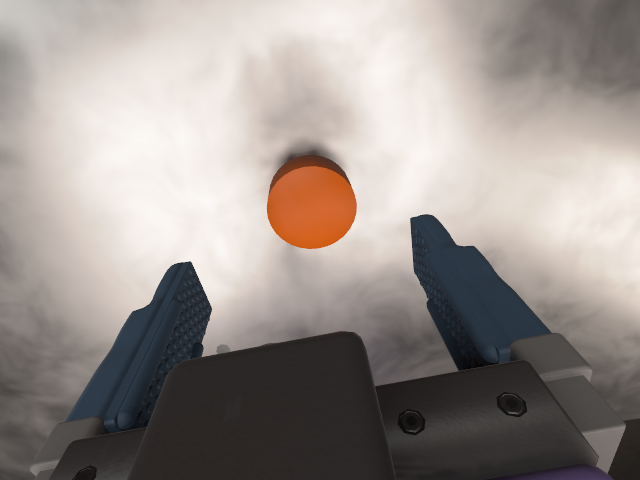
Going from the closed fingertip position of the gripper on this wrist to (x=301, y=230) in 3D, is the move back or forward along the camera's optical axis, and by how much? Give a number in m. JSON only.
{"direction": "forward", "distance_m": 0.061}

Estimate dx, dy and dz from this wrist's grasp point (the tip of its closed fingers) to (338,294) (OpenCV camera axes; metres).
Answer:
(0.021, 0.033, 0.130)

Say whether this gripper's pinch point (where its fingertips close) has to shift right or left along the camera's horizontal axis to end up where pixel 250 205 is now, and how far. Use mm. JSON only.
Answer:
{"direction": "left", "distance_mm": 42}

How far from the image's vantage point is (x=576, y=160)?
0.803 feet

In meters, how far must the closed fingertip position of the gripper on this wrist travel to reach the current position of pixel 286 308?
0.14

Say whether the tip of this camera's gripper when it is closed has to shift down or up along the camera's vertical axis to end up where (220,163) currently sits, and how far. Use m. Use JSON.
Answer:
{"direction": "up", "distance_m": 0.061}

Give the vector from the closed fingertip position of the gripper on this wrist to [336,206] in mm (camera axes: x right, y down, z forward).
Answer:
(16, -32, 55)

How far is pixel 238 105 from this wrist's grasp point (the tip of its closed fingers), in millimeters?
116

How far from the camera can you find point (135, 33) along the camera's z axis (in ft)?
0.63

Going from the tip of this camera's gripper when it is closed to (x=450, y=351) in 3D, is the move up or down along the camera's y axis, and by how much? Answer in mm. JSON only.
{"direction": "down", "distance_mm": 25}

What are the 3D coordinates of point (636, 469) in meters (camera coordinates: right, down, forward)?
(1.811, 1.313, 2.021)

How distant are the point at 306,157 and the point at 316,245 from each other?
2.22 inches

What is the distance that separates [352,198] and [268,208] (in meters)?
0.05

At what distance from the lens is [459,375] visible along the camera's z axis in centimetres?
6.9

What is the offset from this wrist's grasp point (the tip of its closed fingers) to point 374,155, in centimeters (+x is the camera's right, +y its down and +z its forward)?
(4.2, -6.7, 7.6)

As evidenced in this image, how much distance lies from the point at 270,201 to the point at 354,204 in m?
0.05

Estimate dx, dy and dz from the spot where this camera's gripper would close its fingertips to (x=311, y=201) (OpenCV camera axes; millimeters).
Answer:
(1, -34, 52)

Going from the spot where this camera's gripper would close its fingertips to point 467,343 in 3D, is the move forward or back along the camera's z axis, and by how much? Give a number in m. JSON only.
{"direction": "back", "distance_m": 0.054}

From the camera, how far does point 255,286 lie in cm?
27.9

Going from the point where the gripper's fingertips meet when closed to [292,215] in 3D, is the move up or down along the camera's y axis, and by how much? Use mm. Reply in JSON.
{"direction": "up", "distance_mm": 26}
